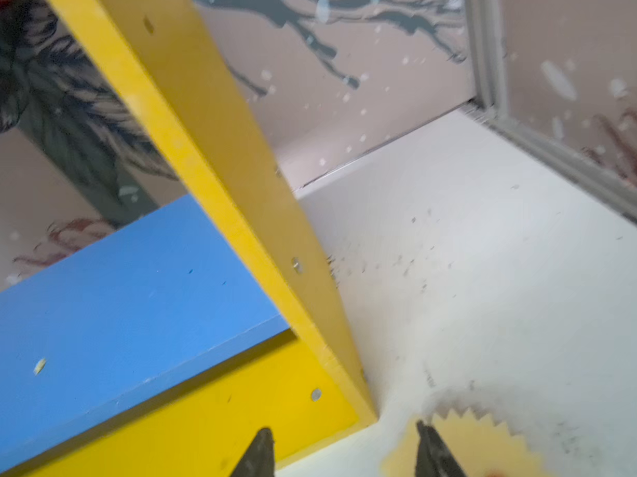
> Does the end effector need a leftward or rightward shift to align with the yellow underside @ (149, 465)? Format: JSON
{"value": "left"}
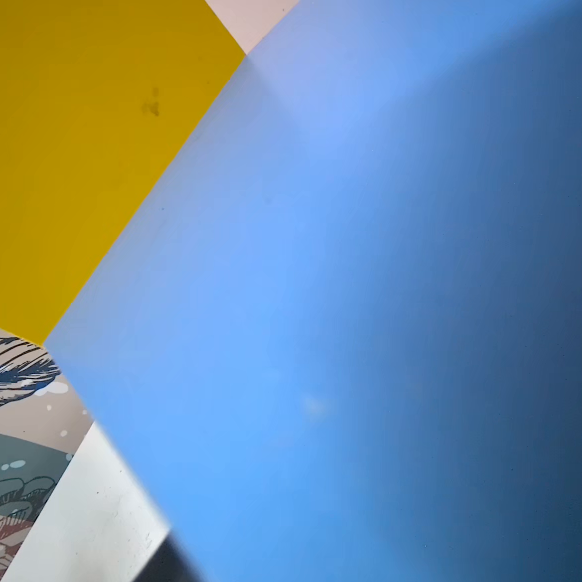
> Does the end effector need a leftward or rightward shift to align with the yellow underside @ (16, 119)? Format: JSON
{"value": "left"}
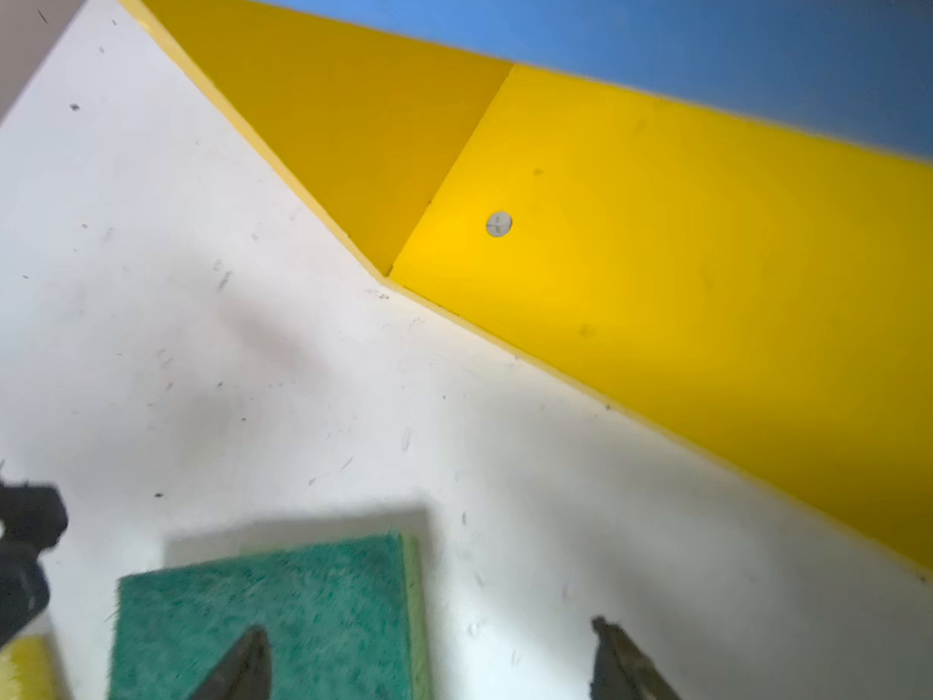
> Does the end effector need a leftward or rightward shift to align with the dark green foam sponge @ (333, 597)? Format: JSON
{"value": "left"}
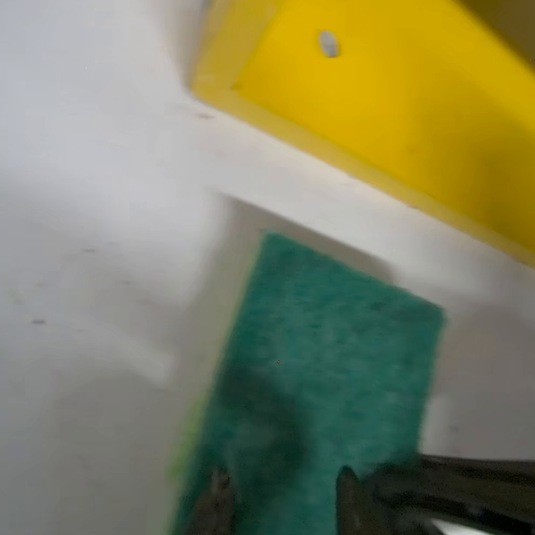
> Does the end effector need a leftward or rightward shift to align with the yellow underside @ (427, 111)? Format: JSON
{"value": "right"}
